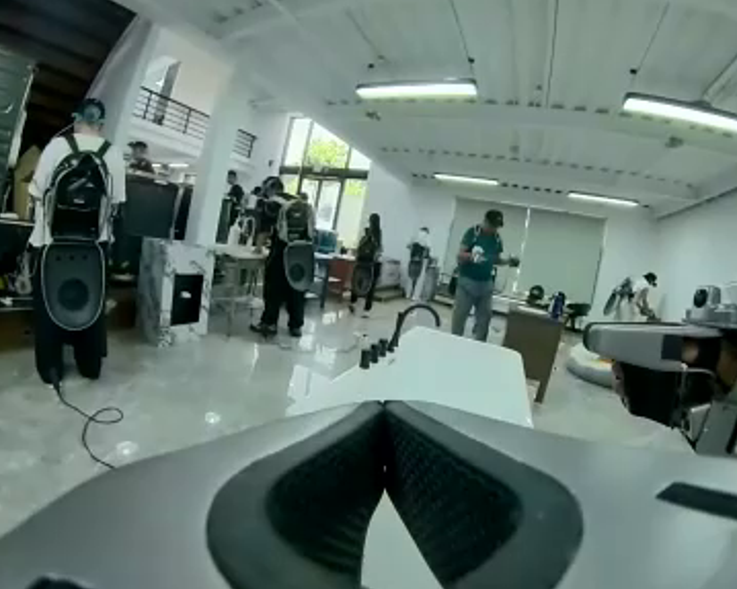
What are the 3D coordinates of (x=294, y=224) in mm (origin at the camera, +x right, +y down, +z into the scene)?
(-703, -653, 2833)

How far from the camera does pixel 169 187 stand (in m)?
2.55

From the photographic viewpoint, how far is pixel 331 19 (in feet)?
6.53

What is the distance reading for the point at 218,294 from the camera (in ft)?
10.50

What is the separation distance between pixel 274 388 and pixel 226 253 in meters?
1.38

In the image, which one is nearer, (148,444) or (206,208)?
(148,444)

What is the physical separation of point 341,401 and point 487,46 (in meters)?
2.81

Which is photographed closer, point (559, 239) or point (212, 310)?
point (212, 310)

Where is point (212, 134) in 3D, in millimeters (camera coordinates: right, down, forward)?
(-1537, -1521, 2579)

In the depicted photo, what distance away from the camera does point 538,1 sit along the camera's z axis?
53.10 inches

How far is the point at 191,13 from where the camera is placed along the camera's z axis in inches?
70.97

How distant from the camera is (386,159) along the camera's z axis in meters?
4.58

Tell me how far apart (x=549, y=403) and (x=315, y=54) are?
4109mm

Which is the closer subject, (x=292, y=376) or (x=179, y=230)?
(x=292, y=376)

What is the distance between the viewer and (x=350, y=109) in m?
3.65

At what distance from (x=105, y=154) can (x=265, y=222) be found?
172.9 centimetres

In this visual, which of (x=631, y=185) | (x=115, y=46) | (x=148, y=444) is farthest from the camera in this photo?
(x=631, y=185)

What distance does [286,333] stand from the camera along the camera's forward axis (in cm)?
318.8

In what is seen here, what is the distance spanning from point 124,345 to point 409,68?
3551 mm

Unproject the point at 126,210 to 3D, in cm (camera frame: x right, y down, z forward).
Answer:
(-215.5, -68.5, 227.8)

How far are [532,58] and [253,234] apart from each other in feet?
10.32

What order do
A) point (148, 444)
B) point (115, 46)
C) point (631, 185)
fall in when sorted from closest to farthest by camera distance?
point (148, 444) < point (115, 46) < point (631, 185)

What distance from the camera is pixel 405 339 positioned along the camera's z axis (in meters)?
1.87
